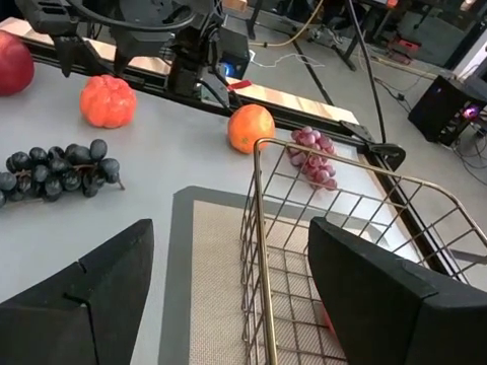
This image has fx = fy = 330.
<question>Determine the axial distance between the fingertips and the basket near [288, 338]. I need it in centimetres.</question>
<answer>13.6 cm</answer>
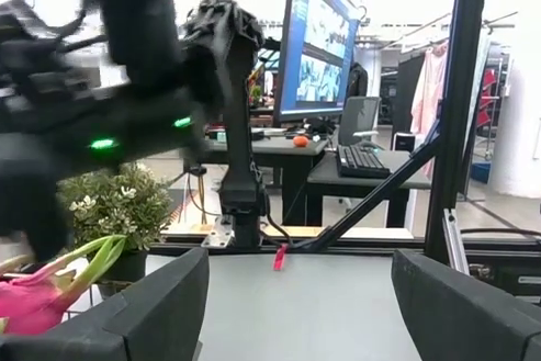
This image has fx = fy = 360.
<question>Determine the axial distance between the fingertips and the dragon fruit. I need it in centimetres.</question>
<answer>14.1 cm</answer>
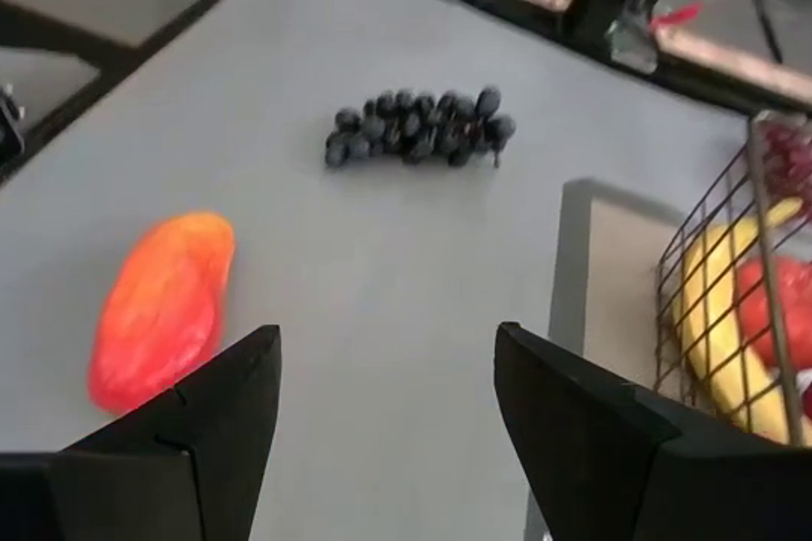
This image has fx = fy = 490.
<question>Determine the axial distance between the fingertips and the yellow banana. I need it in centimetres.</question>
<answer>18.4 cm</answer>
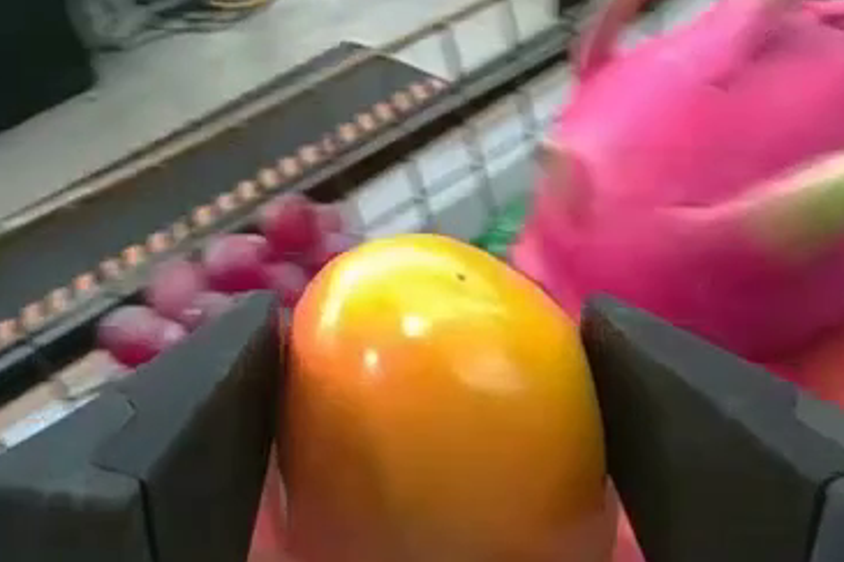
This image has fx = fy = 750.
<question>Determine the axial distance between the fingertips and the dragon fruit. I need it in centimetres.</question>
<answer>6.1 cm</answer>
